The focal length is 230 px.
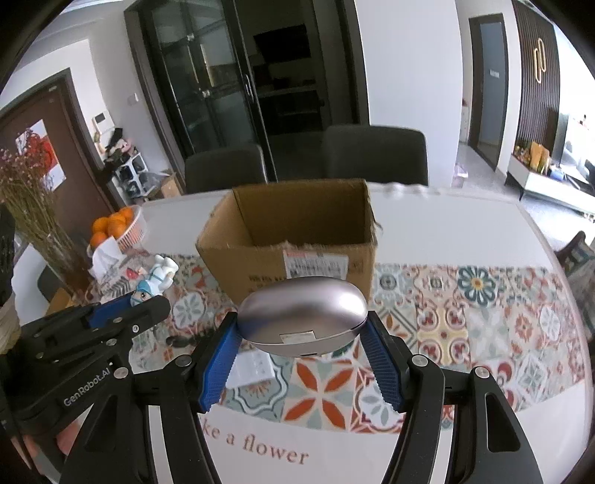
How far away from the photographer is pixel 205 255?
29.8 cm

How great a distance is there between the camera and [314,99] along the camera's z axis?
270.1cm

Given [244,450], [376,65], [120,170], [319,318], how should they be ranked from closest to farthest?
[319,318], [244,450], [376,65], [120,170]

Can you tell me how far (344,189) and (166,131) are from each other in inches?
72.50

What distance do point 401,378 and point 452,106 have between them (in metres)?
1.558

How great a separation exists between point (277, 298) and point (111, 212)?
2.486 m

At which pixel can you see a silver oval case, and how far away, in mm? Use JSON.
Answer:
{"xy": [304, 321], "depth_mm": 91}

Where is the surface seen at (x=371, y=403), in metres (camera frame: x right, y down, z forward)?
(0.095, 0.198, 0.253)

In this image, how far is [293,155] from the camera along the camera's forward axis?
8.704ft

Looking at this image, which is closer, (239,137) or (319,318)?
(319,318)

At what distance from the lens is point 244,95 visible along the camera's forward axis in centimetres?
125.1

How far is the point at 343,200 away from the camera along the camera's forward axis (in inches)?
14.33

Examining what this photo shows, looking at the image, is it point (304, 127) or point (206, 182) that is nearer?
point (206, 182)

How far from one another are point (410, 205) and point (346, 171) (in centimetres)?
31.9

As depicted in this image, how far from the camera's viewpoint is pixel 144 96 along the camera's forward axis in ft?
3.818

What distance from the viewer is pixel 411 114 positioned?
106.3 cm

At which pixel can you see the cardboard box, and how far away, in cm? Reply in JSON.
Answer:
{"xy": [294, 230], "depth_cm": 43.4}

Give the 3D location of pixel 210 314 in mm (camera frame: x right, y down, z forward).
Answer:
(-170, 109, 397)

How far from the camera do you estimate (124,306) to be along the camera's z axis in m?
0.137

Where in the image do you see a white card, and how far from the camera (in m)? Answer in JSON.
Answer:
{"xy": [251, 368], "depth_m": 0.300}
